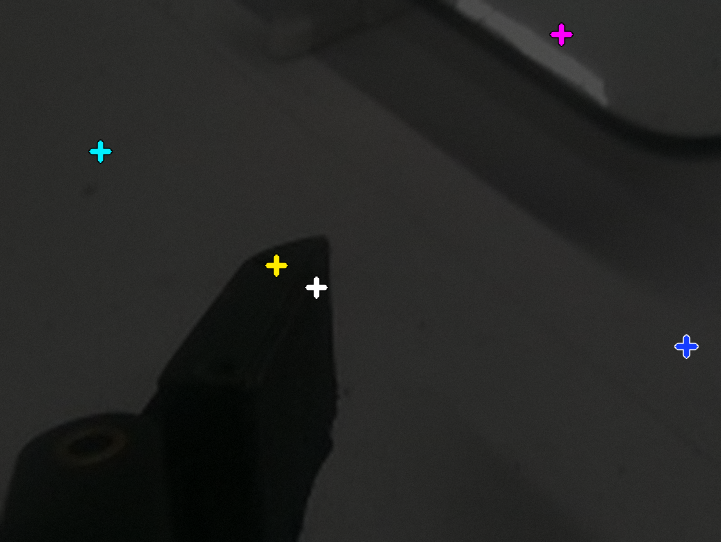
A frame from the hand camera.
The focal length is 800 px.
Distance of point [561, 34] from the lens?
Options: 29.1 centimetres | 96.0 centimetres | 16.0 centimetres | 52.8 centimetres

16.0 centimetres

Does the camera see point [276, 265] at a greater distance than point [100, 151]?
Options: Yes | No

No

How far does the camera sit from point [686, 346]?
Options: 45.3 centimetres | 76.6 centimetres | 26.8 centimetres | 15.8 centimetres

15.8 centimetres

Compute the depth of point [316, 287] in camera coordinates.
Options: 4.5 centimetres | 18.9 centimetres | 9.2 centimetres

9.2 centimetres

